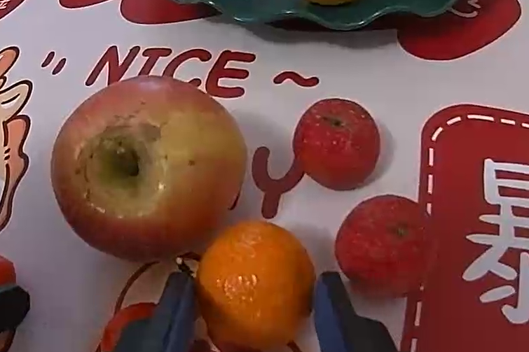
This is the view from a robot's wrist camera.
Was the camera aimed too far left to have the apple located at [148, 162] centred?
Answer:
No.
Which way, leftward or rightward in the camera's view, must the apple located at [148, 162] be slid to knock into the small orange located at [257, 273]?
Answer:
Rightward.
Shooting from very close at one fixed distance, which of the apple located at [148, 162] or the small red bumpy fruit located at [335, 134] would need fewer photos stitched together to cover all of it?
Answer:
The small red bumpy fruit.
